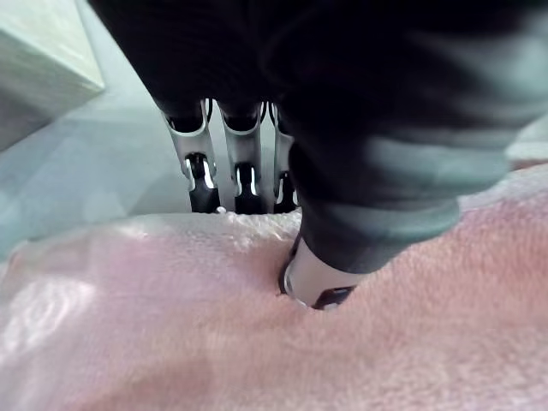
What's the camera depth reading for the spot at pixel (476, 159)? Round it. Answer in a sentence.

The camera is 5 centimetres from the spot at pixel (476, 159).

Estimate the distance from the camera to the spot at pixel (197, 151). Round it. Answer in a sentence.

It's roughly 12 centimetres from the lens.

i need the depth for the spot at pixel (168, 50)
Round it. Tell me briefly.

About 7 centimetres.

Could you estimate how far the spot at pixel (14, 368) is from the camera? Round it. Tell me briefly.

11 centimetres, roughly.

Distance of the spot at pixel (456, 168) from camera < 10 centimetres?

Yes

